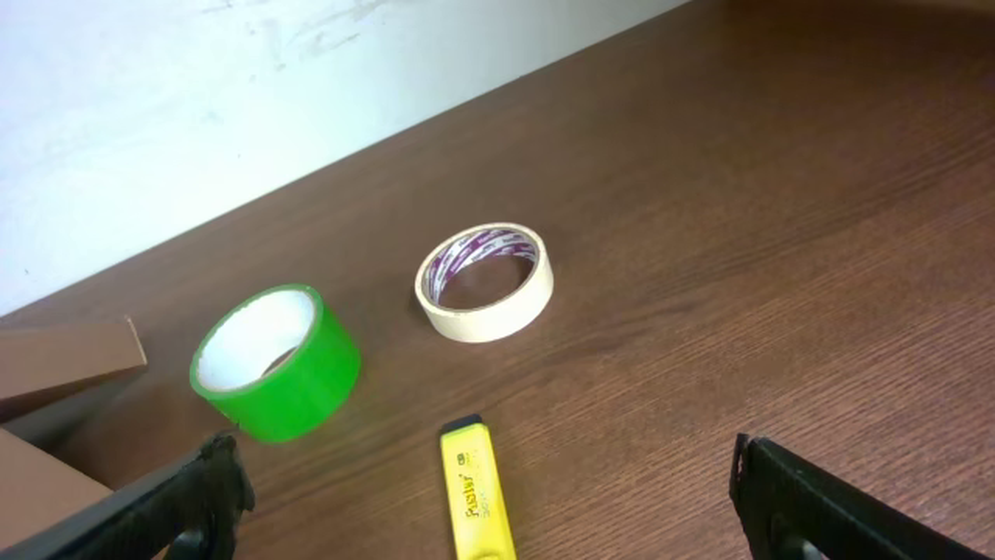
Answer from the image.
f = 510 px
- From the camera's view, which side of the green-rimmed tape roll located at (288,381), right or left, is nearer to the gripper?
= right
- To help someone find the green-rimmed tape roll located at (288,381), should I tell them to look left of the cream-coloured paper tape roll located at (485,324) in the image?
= yes
